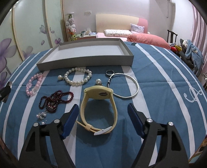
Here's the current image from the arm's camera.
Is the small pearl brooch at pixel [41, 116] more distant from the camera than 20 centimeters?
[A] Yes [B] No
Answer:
B
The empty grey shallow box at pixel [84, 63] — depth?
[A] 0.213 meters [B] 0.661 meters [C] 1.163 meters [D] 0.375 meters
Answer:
A
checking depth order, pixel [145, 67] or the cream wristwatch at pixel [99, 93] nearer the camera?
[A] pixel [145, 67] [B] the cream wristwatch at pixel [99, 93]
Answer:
B
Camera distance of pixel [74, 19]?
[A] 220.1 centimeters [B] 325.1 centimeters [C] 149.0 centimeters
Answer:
C
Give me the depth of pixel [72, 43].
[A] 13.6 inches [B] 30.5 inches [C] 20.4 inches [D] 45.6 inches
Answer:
A
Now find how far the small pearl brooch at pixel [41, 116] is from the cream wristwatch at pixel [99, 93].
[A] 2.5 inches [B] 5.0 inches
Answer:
B
